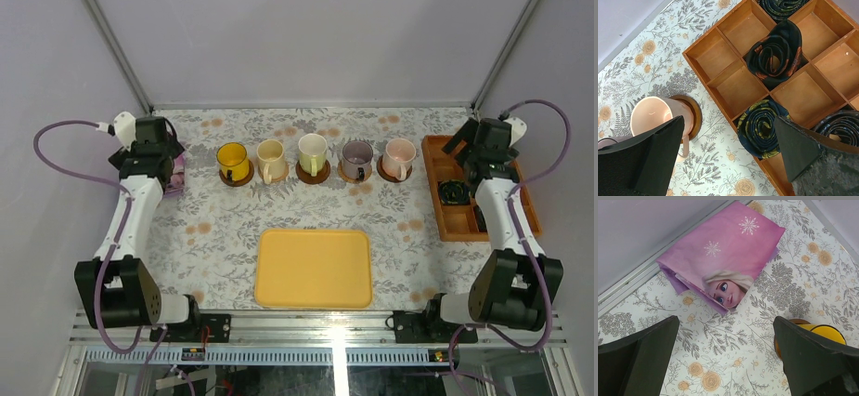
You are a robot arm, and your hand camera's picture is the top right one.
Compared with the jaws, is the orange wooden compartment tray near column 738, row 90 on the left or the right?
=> right
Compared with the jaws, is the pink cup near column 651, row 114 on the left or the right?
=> left
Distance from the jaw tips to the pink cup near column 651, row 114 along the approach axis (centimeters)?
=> 10.1 cm
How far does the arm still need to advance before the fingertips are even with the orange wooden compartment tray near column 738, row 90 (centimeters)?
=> 14.8 cm
